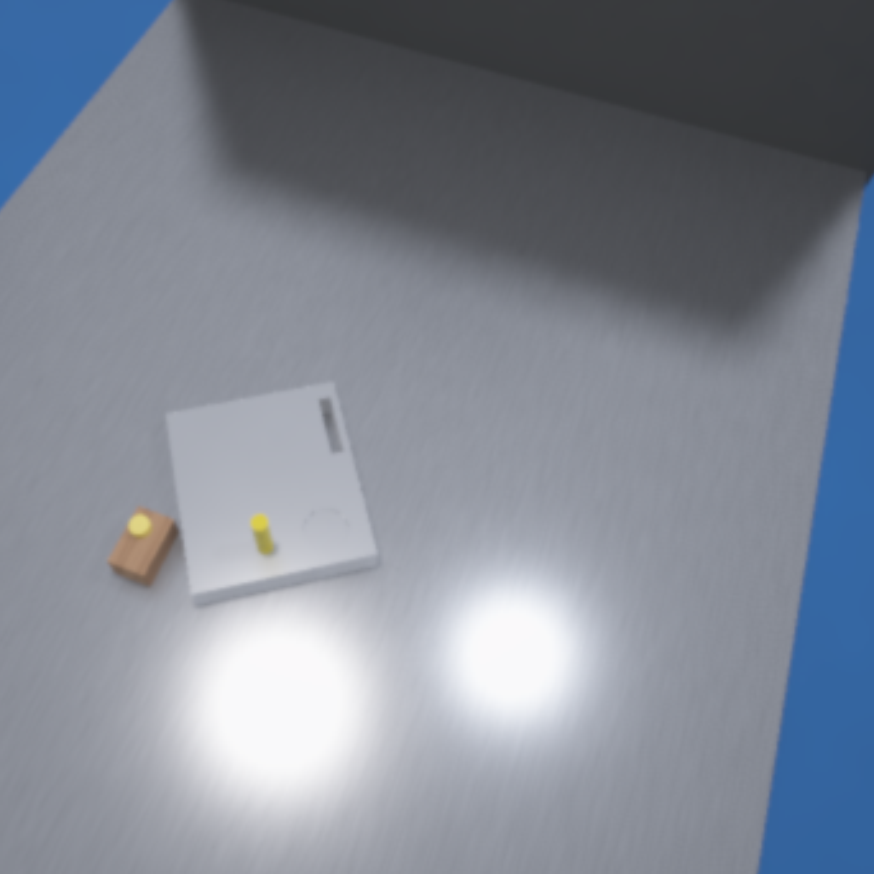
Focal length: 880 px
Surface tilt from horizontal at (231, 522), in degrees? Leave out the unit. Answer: 0
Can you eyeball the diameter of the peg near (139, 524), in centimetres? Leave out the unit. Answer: 2.1
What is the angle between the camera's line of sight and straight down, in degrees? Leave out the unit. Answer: 29
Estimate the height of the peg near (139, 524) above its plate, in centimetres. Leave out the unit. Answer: 1.2
